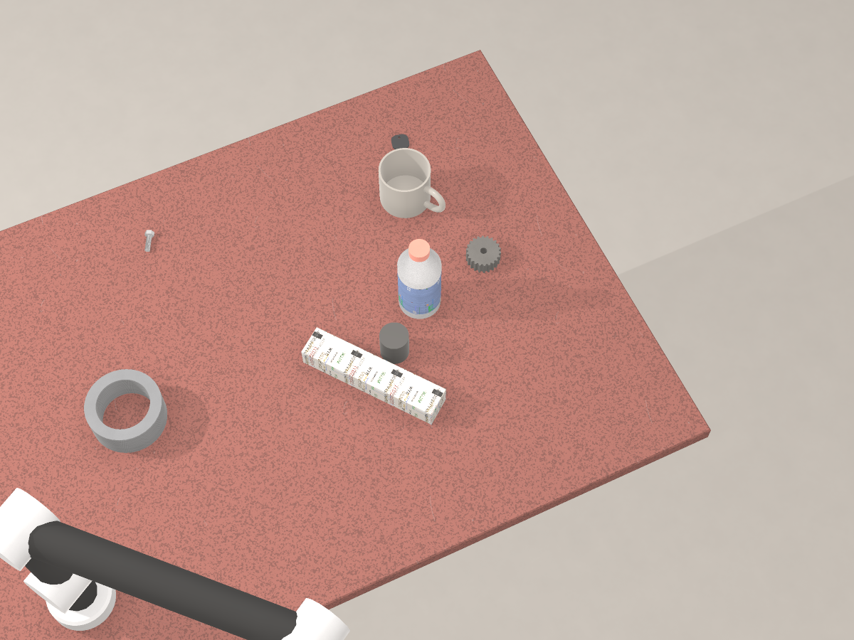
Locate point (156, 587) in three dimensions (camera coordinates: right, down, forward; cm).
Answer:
(-31.5, 31.1, 158.1)

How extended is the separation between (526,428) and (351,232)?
0.41 m

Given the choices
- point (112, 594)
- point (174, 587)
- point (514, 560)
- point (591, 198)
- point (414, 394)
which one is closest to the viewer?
point (174, 587)

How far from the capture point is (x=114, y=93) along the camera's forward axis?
3021 mm

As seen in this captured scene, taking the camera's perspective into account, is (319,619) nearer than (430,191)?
Yes

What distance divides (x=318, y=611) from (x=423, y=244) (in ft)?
1.83

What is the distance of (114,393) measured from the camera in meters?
1.95

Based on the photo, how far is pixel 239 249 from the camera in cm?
207.1

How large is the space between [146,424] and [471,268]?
536 mm

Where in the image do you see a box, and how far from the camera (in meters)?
(373,375), 1.935 meters

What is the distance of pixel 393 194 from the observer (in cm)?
204.2

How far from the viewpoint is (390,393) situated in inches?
75.67

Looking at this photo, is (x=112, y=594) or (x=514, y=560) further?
(x=514, y=560)

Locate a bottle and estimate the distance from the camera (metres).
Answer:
(419, 280), 1.918 metres

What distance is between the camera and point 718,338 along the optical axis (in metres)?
2.75

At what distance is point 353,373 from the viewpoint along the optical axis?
193.6cm

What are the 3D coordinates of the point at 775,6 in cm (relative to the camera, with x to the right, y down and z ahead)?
(80.5, -72.6, 313.5)

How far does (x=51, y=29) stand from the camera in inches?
122.14

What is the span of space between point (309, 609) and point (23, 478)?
1.776 ft
